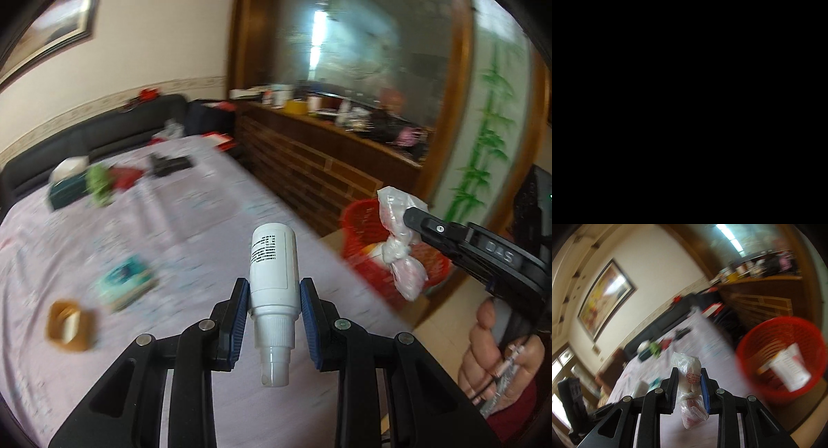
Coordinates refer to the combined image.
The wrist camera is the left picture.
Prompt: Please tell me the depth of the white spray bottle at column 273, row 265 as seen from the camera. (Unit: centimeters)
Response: ~11.7 cm

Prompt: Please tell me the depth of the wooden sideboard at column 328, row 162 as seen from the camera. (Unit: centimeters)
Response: ~73.2 cm

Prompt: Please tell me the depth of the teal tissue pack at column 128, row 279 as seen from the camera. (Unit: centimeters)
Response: ~21.9 cm

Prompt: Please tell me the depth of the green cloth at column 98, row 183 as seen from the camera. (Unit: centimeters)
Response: ~36.4 cm

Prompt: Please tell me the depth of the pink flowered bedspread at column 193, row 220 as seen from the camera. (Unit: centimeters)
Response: ~34.9 cm

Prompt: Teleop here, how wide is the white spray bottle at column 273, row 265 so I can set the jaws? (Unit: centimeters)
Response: ~2.6 cm

